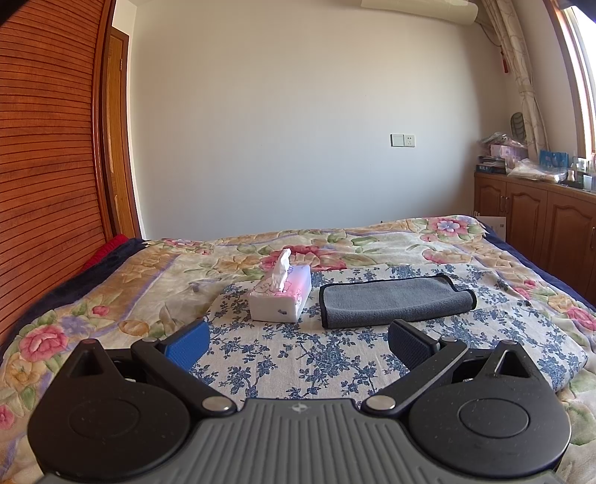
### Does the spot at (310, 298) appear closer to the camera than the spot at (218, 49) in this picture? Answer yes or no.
Yes.

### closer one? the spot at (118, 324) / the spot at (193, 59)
spot at (118, 324)

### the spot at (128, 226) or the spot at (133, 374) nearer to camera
spot at (133, 374)

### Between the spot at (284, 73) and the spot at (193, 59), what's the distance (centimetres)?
64

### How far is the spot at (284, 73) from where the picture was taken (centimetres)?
148

